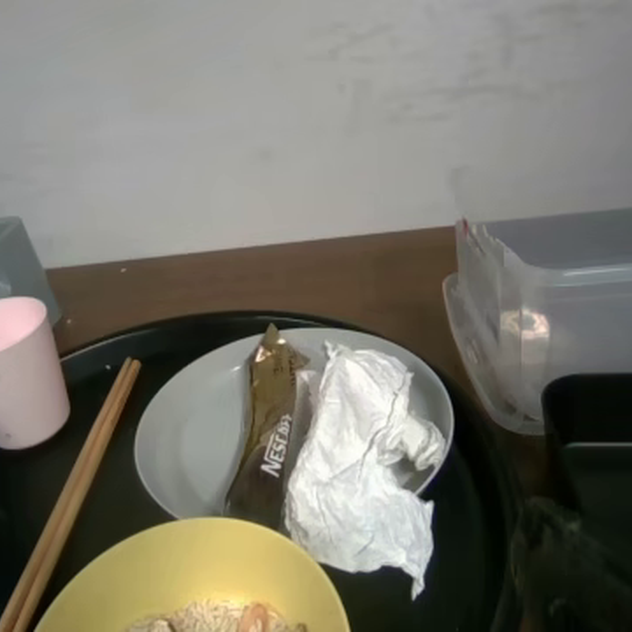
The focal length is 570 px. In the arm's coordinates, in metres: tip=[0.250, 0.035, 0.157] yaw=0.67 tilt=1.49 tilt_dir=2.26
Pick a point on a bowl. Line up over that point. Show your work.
Bowl: at (192, 580)
Spot straight below the gripper: below the image
Gap right in the image ≈ -0.049 m
Gap up in the image ≈ 0.104 m
Image right, in the arm's axes = (cos(yaw), sin(yaw)) = (cos(0.67), sin(0.67)) = (0.784, 0.621)
Image up, in the arm's axes = (-sin(yaw), cos(yaw)) = (-0.621, 0.784)
Move = gap right × image right + gap up × image up = -0.049 × (0.784, 0.621) + 0.104 × (-0.621, 0.784) = (-0.103, 0.051) m
Target = tip + move = (0.250, 0.035) + (-0.103, 0.051) = (0.147, 0.086) m
Length of the move = √((-0.103)² + 0.051²) = 0.115 m
Lined up before moving (within 0.02 m)? 0.115 ≥ 0.02, so no
